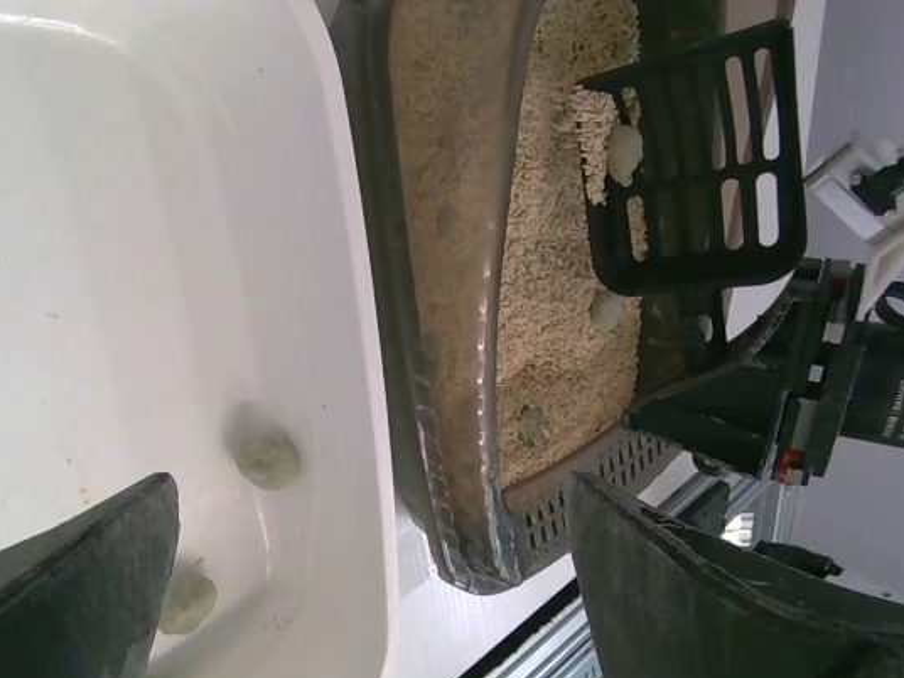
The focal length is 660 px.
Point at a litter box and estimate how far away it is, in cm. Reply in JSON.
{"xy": [102, 243], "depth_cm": 26.1}
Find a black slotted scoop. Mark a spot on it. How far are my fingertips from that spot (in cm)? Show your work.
Where the fingertips would meet: pixel (369, 488), depth ≈ 14.9 cm
Black slotted scoop: pixel (709, 176), depth ≈ 31.6 cm
Forward = object depth - fingertip depth = 31.6 - 14.9 = 16.7 cm
Right of the fingertips ≈ 16.2 cm
Down from the fingertips ≈ -13.0 cm
Straight-line distance = √(forward² + right² + down²) = √(16.7² + 16.2² + (-13.0)²) = 26.7 cm
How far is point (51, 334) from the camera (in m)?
0.259
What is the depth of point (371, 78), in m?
0.251
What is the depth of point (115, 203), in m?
0.260
